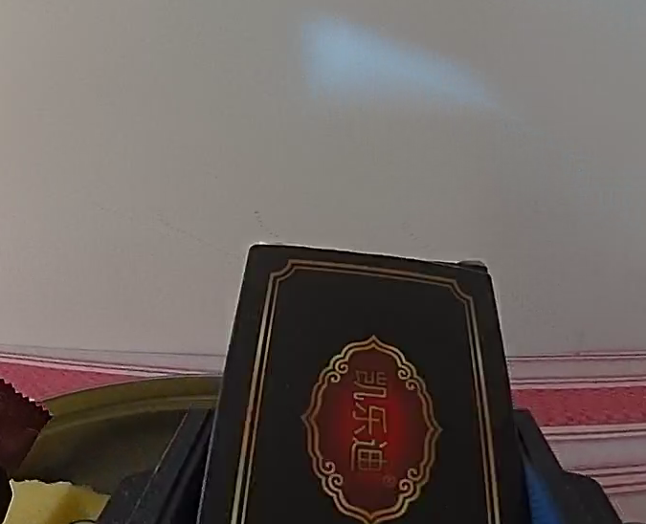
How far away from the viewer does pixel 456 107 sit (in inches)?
15.60

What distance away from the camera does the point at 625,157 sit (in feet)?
1.300

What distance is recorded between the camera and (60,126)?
0.420 metres

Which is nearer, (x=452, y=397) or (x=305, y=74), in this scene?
(x=452, y=397)

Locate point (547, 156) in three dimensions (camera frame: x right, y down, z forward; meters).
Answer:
(0.162, -0.077, 0.401)

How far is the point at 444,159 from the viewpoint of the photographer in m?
0.408

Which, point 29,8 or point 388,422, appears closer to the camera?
point 388,422

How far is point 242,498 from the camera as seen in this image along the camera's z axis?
0.323ft

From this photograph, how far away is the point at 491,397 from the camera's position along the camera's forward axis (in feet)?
0.387

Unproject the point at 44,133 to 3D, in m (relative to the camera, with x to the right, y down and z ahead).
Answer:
(-0.220, -0.101, 0.422)

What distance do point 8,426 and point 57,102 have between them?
1.113 feet

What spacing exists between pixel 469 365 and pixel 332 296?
0.112ft

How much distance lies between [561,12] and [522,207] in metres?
0.146

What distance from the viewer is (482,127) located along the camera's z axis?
39.9 cm

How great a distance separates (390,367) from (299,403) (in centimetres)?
2.1

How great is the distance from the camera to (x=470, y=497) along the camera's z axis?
101 mm

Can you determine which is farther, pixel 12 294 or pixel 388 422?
pixel 12 294

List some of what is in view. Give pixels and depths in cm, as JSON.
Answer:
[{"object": "black box", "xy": [364, 452], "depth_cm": 10.7}]
